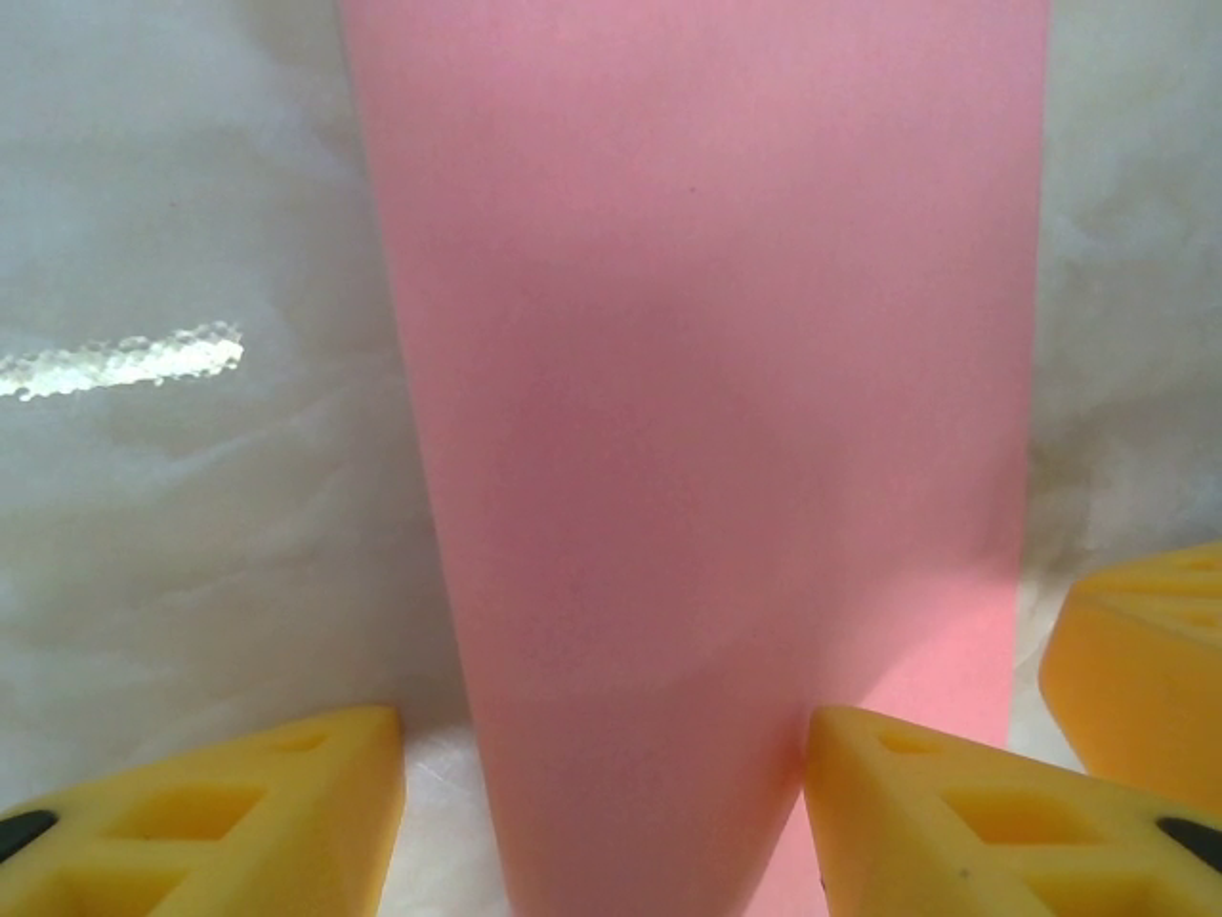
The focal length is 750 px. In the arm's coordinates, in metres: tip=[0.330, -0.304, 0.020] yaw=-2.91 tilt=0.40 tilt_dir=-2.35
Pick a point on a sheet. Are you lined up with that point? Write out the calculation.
Sheet: pixel (707, 383)
Going straight down, the gripper lands at: (594, 721)
Error right in the image ≈ 0.014 m
Error up in the image ≈ 0.044 m
Image right, in the arm's axes = (cos(yaw), sin(yaw)) = (cos(-2.91), sin(-2.91)) = (-0.973, -0.230)
Image up, in the arm's axes = (-sin(yaw), cos(yaw)) = (0.230, -0.973)
Move = error right × image right + error up × image up = 0.014 × (-0.973, -0.230) + 0.044 × (0.230, -0.973) = (-0.004, -0.046) m
New position = tip + move = (0.330, -0.304) + (-0.004, -0.046) = (0.326, -0.350) m
Distance to move = √((-0.004)² + (-0.046)²) = 0.046 m
Lined up (within 0.02 m)? 0.046 ≥ 0.02, so no
